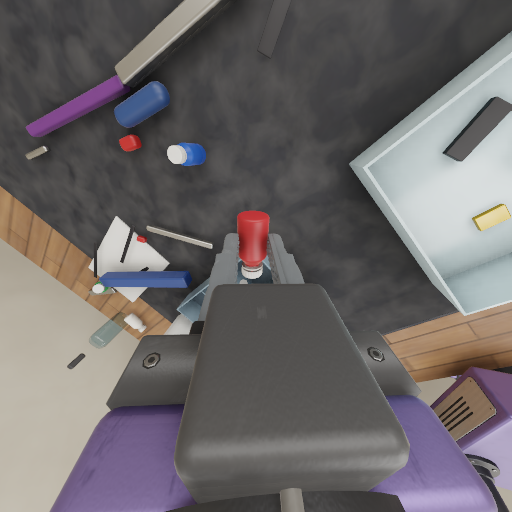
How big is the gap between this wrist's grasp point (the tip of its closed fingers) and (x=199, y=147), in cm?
19.1

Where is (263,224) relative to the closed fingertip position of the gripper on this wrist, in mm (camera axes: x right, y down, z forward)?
(9, -13, -16)

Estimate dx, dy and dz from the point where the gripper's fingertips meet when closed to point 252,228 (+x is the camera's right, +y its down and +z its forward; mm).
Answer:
(0, -10, -17)

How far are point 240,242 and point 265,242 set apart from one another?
0.022 metres

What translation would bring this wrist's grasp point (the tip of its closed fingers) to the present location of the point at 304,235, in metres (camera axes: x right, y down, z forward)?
(0.084, -0.022, 0.141)

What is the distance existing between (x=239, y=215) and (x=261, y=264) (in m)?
0.054

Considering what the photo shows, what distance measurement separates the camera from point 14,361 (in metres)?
0.905

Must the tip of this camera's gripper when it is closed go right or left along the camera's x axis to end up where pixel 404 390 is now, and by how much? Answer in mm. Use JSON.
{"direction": "right", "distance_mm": 42}

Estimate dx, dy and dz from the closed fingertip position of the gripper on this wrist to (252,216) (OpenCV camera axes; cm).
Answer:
(0.0, -2.0, -1.4)

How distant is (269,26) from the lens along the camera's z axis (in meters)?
0.202

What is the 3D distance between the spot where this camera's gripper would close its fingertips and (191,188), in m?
0.208

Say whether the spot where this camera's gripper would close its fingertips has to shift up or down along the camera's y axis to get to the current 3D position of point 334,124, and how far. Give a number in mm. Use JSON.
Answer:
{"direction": "up", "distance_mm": 152}

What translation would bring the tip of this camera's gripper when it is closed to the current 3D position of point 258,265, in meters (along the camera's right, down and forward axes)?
(0.005, 0.022, 0.013)

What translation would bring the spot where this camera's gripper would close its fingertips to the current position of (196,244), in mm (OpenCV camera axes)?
(-111, -9, 186)

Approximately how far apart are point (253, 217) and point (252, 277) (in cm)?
6.0

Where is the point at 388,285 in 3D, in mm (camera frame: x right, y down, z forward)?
(229, 51, 319)

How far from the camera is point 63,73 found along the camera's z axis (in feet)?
0.894

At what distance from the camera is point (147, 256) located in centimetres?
40.8

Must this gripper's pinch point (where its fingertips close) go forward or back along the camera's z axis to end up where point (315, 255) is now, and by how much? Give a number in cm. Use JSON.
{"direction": "forward", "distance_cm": 15.4}

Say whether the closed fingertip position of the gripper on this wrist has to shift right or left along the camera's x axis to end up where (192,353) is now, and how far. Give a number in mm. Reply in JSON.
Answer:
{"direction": "left", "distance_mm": 16}
